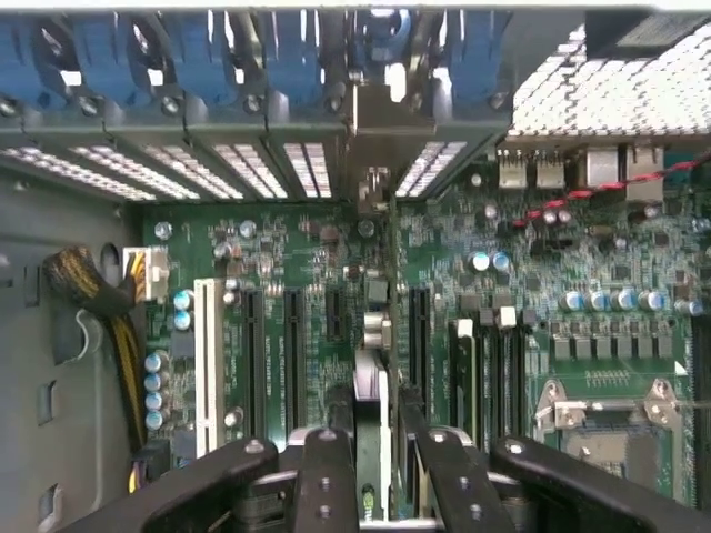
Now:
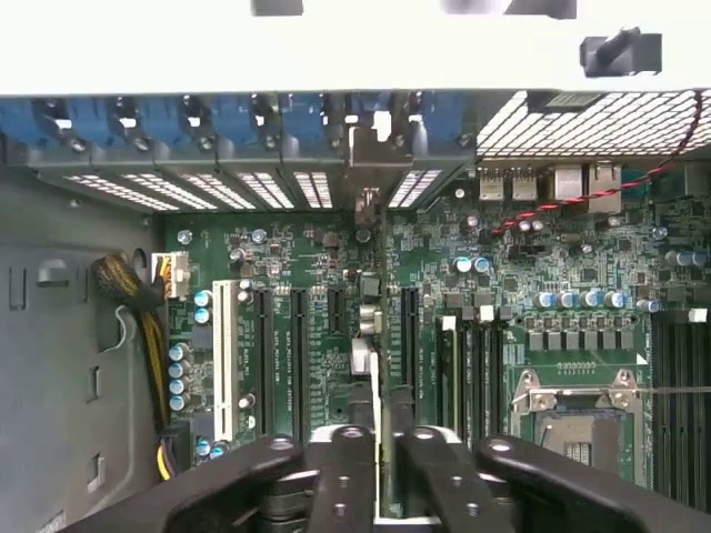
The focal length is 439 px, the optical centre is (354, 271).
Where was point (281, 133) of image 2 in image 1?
[267, 93]
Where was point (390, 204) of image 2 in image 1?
[398, 192]
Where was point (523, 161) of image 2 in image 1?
[551, 142]
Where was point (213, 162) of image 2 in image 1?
[181, 129]
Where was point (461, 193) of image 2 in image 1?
[478, 180]
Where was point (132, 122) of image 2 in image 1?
[77, 77]
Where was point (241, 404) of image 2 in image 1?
[227, 421]
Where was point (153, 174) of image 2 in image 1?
[109, 148]
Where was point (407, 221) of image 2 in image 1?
[415, 212]
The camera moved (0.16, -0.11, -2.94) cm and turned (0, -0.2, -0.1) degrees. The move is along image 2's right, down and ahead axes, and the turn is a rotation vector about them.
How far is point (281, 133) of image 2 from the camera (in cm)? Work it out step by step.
Match in image 1: (267, 93)
Lens distortion: small
With the camera's turn undone = (267, 93) rotated by (0, 0.2, 0.1) degrees = (269, 93)
Parallax in y = 93 − 133 = -40 px
Pixels from centre = 93 − 271 = -178 px
Depth = (focal length × move down − pixels from centre × move ahead) ÷ parallax = (439 × (-0.11) − (-178) × (-2.94)) ÷ (-40) = (-48.29 − 523.32) ÷ (-40) = -571.61 ÷ (-40) = 14.3 cm
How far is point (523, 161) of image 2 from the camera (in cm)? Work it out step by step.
Match in image 1: (551, 142)
Lens distortion: small
With the camera's turn undone = (551, 142) rotated by (0, 0.2, 0.1) degrees = (553, 142)
Parallax in x = 553 − 523 = 30 px
Pixels from centre = 553 − 354 = 199 px
Depth = (focal length × move right − pixels from centre × move ahead) ÷ parallax = (439 × 0.16 − 199 × (-2.94)) ÷ 30 = (70.24 − (-585.06)) ÷ 30 = 655.3 ÷ 30 = 21.8 cm
